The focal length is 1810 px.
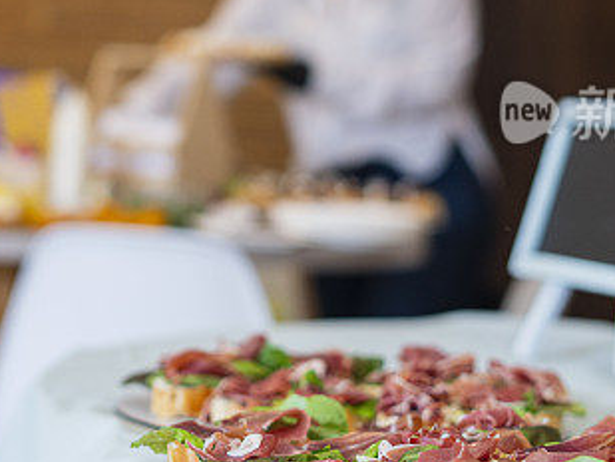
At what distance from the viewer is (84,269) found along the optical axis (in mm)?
2254

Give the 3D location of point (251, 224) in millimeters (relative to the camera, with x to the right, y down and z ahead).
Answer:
(-84, -10, 2733)

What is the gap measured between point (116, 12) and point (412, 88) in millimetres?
1296

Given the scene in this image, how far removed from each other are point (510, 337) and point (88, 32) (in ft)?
9.84

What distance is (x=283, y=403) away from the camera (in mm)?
1008

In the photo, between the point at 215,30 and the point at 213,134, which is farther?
the point at 215,30

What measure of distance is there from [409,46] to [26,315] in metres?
1.38

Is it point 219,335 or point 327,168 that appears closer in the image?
point 219,335

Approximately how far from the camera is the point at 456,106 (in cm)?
350

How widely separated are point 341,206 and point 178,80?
567 mm

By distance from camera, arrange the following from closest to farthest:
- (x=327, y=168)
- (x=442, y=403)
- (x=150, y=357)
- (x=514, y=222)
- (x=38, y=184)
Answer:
(x=442, y=403) < (x=150, y=357) < (x=38, y=184) < (x=327, y=168) < (x=514, y=222)

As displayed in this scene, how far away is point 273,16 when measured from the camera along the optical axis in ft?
12.1

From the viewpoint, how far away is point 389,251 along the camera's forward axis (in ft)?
9.09

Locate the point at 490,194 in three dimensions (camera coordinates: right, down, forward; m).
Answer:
(0.35, -0.07, 3.51)

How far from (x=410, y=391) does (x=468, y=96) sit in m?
3.90

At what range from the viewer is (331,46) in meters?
3.51

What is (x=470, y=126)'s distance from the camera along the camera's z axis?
11.4 feet

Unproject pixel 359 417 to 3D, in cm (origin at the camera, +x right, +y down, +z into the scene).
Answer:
(3, 11, 106)

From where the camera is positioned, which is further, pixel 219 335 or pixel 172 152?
pixel 172 152

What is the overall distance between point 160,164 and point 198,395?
6.26ft

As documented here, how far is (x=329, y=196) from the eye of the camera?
116 inches

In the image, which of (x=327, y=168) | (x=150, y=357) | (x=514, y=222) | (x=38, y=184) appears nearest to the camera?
(x=150, y=357)

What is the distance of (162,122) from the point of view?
3.02m
